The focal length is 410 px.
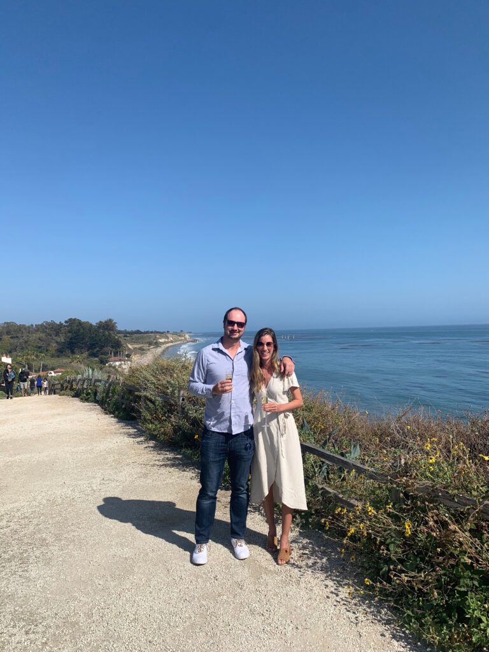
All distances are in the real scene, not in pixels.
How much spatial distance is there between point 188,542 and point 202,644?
1350 millimetres

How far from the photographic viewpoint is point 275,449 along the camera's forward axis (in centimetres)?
355

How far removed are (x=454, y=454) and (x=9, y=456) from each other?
690 centimetres

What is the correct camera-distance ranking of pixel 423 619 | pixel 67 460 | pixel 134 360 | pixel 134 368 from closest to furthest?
pixel 423 619 → pixel 67 460 → pixel 134 368 → pixel 134 360

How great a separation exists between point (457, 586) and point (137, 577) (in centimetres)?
238

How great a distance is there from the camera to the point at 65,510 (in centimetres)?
470

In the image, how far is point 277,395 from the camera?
3506 mm

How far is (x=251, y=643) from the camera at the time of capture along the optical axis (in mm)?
2623

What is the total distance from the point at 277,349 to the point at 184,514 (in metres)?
2.31

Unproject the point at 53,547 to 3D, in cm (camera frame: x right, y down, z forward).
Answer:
(-178, 207, 385)

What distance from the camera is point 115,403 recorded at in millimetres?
10797

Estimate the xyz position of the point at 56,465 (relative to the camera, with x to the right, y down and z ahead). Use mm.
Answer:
(-2956, 2196, 6500)

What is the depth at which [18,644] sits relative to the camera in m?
2.61

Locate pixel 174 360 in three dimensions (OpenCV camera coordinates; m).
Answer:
(-1.71, 0.85, 10.14)

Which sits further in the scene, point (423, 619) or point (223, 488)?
point (223, 488)

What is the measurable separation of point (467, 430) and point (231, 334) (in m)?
6.13

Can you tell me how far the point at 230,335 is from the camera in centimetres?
362

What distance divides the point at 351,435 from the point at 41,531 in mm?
5022

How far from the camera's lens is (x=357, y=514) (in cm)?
366

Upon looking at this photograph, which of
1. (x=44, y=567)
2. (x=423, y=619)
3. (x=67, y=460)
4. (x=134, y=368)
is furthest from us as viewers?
(x=134, y=368)

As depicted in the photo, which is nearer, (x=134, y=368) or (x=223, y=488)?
(x=223, y=488)

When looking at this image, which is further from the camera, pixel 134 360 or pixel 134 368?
pixel 134 360

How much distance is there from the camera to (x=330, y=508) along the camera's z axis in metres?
4.12
